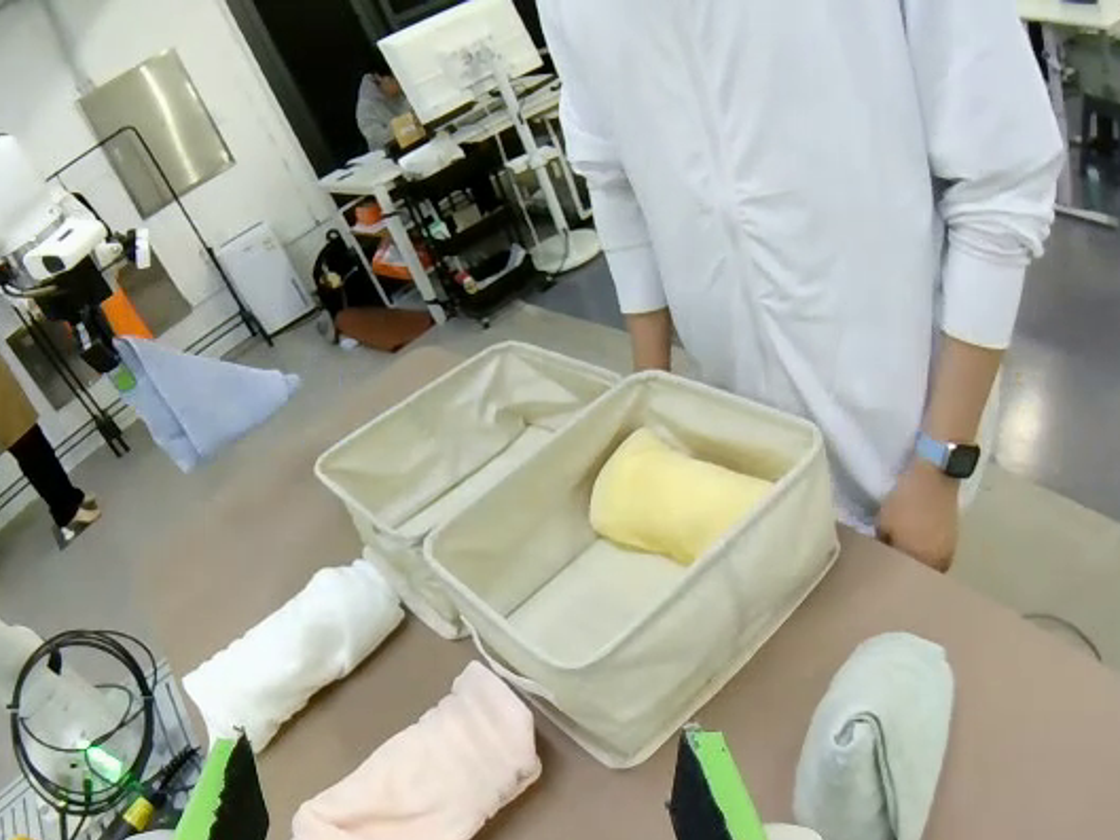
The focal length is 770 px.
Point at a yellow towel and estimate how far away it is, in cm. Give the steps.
Position in the image: (665, 502)
Opposite edges: (653, 551), (693, 458)
Size in the image = √((693 - 653)² + (551 - 458)²) = 101 px
Physical size ≈ 9.0 cm
Depth = focal length · physical size / size in the image = 770 · 9.0 / 101 = 68.6 cm
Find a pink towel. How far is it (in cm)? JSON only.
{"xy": [386, 826], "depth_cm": 53.5}
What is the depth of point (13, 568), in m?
3.68
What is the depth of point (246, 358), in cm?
423.7
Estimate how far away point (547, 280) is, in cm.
333.0
